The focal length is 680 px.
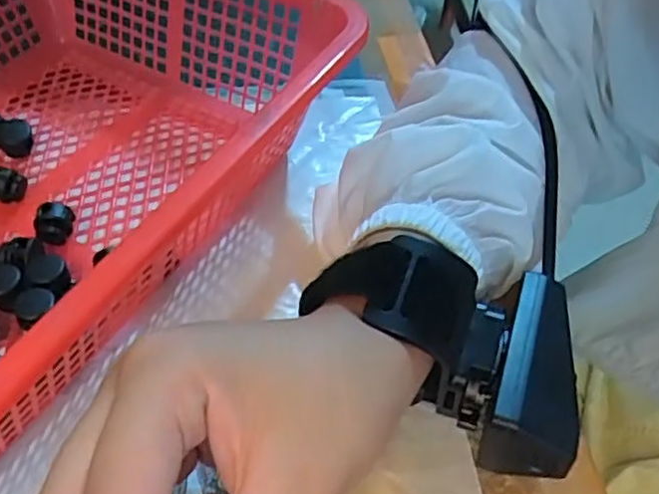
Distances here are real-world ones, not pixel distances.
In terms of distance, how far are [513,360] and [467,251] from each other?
43mm

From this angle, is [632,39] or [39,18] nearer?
[632,39]

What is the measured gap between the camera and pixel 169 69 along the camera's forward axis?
0.383m

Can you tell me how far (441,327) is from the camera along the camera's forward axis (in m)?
0.217

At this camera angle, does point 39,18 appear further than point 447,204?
Yes

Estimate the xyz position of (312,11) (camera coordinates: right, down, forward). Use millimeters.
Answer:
(-8, -110, 322)

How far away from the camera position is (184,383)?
0.536 feet

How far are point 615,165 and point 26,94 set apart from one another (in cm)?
30.9

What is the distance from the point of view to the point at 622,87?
0.966 feet

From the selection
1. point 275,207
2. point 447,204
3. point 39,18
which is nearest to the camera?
point 447,204

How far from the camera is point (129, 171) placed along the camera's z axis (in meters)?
0.340

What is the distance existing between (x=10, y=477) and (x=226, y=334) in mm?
119

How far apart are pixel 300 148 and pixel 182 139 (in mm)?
62

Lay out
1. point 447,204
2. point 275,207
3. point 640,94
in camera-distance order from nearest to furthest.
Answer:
point 447,204, point 640,94, point 275,207

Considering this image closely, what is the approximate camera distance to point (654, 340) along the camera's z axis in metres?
0.314

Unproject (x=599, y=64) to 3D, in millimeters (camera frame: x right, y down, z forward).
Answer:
(116, -79, 301)

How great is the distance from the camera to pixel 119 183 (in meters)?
0.335

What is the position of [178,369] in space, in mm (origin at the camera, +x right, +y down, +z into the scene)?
(-37, 30, 166)

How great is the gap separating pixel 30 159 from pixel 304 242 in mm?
147

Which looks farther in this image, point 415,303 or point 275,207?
point 275,207

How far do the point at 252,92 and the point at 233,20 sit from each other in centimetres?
3.9

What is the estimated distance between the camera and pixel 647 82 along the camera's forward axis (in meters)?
0.284

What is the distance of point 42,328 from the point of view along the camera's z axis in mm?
194
